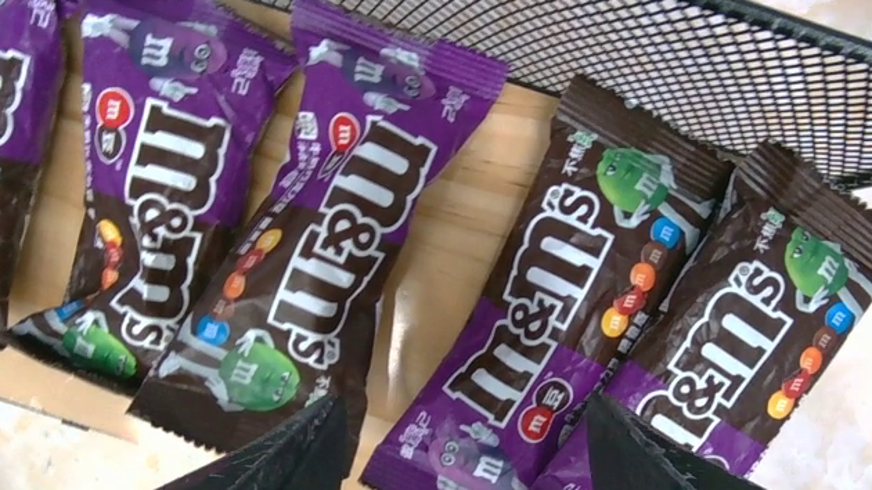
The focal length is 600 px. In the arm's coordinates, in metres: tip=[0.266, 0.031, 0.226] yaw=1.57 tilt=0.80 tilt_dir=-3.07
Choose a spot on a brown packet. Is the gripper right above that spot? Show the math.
Brown packet: pixel (793, 266)
Going straight down, the gripper lands at: (474, 386)
Error right in the image: about 0.089 m
Error up in the image: about 0.035 m
Image right, in the arm's axes = (cos(yaw), sin(yaw)) = (cos(1.57), sin(1.57)) = (0.001, 1.000)
Image up, in the arm's axes = (-sin(yaw), cos(yaw)) = (-1.000, 0.001)
Move = error right * image right + error up * image up = 0.089 * (0.001, 1.000) + 0.035 * (-1.000, 0.001) = (-0.035, 0.089) m
Target = tip + move = (0.266, 0.031) + (-0.035, 0.089) = (0.231, 0.120) m
Distance to move = sqrt((-0.035)^2 + 0.089^2) = 0.096 m
Lined up (within 0.02 m)? 0.096 >= 0.02, so no
